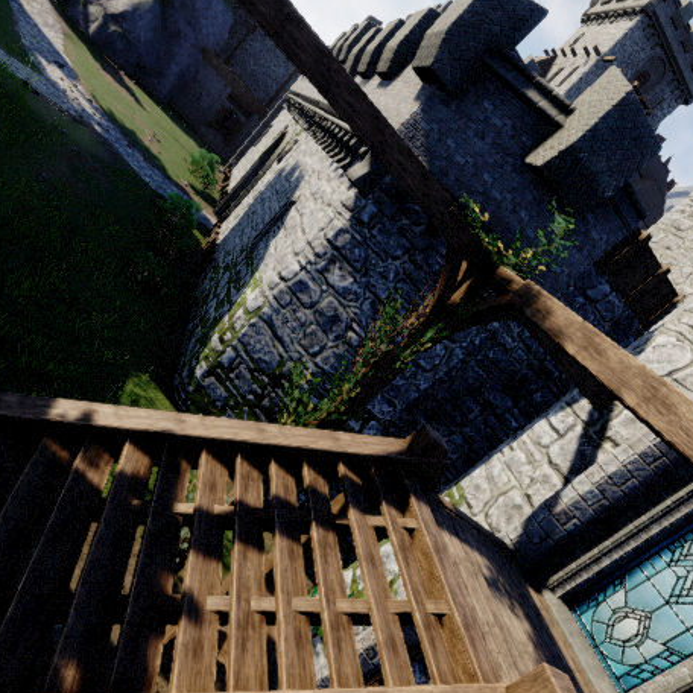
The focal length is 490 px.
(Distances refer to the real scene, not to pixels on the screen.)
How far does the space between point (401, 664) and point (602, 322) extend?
36.3 feet

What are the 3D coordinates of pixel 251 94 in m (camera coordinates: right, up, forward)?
(-8.62, 22.68, 45.48)

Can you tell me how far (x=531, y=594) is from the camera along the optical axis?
654cm

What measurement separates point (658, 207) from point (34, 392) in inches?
2251

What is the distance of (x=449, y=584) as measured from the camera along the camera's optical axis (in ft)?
15.1

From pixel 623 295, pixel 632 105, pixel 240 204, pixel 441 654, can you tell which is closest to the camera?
pixel 441 654

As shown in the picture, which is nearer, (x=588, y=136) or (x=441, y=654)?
(x=441, y=654)

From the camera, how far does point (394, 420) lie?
1287cm

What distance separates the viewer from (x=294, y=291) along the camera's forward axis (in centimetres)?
1188

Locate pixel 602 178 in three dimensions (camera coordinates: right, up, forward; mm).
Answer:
(4673, 3040, 9043)

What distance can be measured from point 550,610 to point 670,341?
4.79 meters

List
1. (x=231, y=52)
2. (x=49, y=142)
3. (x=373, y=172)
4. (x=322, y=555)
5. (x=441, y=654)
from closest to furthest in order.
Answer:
(x=441, y=654), (x=322, y=555), (x=373, y=172), (x=49, y=142), (x=231, y=52)

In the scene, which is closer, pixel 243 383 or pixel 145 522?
pixel 145 522

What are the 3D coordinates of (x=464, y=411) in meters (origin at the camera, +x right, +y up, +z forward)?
(3.07, -1.71, 12.61)

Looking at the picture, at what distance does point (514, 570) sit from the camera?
22.1 feet

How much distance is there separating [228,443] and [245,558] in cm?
144

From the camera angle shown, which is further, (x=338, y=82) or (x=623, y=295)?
(x=623, y=295)

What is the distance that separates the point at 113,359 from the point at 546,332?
10666mm

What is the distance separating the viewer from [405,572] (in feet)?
14.9

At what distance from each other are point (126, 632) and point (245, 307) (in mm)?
9774

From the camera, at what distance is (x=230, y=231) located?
22.0m

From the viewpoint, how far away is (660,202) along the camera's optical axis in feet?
164

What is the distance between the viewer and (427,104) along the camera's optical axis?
10.5 meters
